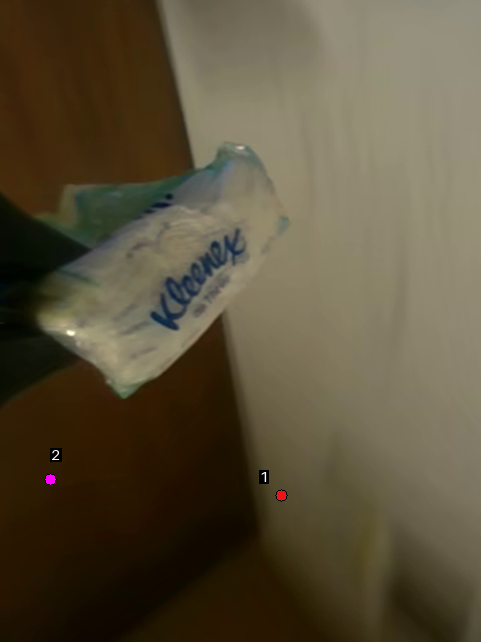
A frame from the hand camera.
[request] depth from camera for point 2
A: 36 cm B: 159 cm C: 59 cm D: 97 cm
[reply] A
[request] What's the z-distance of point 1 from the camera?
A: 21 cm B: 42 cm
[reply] B
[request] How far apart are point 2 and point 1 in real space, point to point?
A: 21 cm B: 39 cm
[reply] A
